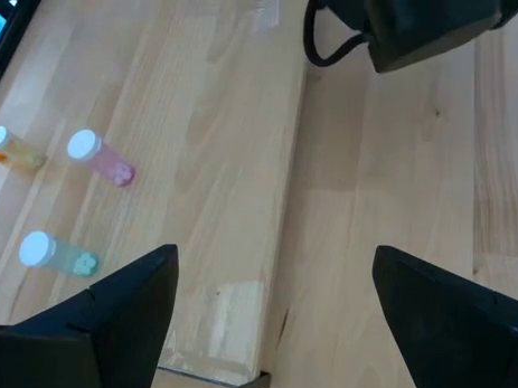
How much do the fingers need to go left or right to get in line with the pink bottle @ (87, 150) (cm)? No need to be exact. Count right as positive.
-13

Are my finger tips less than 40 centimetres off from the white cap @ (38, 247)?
yep

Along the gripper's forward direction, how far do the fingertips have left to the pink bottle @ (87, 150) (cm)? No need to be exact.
19

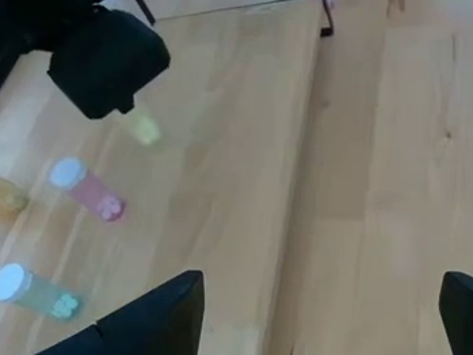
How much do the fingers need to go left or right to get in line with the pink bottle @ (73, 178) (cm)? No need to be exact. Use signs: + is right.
-17

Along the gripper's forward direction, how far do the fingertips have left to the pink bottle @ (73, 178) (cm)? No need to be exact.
22

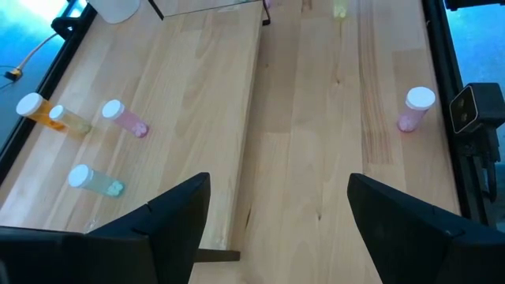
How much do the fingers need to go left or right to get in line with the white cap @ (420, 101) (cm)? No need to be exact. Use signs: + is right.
17

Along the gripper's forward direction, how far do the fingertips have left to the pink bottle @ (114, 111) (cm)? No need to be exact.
22

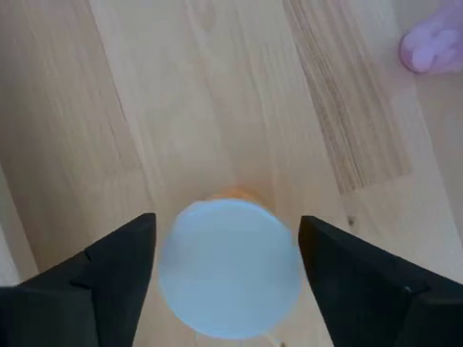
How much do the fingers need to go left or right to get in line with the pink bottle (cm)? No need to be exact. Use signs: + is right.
8

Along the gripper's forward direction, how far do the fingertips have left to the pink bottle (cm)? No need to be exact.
3

